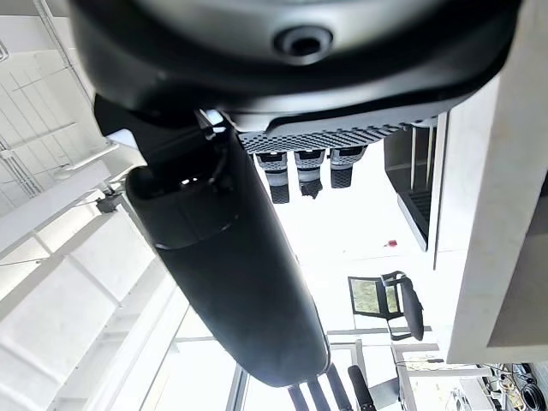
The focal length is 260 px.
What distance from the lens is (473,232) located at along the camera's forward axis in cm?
26.5

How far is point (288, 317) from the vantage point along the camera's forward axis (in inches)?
2.86

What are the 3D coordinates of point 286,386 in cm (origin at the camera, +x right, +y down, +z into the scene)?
(0.5, 5.9, 8.8)

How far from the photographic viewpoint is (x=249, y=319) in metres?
0.071

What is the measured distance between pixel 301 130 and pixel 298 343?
61mm

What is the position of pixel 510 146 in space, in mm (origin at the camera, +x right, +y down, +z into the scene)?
(198, -57, 213)

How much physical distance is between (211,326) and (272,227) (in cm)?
3.3

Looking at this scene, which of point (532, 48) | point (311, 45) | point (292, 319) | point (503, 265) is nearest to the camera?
point (311, 45)

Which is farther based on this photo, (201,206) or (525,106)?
(525,106)

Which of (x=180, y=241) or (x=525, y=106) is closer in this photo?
(x=180, y=241)

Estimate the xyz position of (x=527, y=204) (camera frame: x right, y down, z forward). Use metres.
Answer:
(0.232, -0.010, 0.234)

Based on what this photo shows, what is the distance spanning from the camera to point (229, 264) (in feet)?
0.208

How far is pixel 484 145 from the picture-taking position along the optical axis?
22.3cm

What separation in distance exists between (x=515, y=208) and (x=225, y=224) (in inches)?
11.70

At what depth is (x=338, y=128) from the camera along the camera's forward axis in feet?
0.224

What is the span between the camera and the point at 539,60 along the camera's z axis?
0.585ft

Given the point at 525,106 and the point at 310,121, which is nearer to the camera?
the point at 310,121

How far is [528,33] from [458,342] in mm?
357

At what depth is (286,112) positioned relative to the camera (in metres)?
0.054

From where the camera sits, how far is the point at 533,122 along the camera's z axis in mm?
199

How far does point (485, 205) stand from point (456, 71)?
0.263 m

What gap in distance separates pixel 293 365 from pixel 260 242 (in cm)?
4.5

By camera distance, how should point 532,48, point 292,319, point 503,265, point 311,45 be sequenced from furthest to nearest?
1. point 503,265
2. point 532,48
3. point 292,319
4. point 311,45
